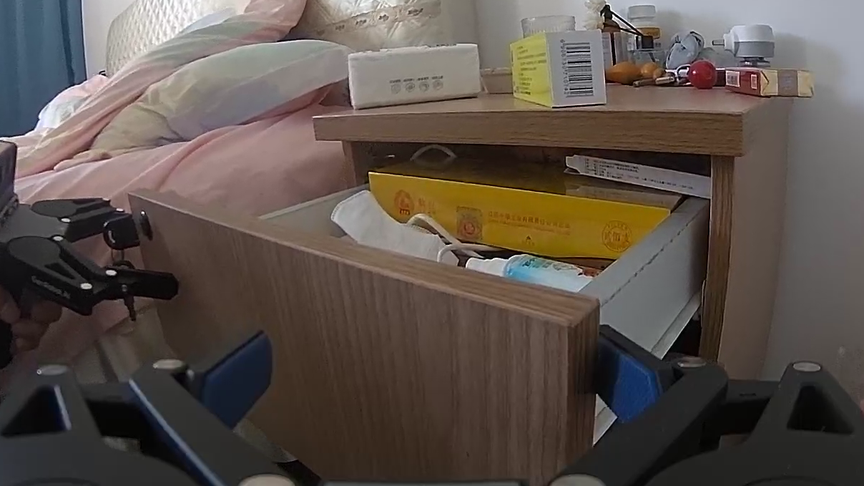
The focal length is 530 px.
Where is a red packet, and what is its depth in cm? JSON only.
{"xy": [764, 81], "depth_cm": 34.4}
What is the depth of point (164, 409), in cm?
7.3
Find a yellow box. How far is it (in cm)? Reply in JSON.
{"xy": [521, 214], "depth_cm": 39.8}
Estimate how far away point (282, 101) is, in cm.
67.0
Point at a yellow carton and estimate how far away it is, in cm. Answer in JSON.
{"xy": [557, 67], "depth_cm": 33.8}
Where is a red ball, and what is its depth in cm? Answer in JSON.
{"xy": [700, 76], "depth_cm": 47.0}
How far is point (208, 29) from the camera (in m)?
0.796
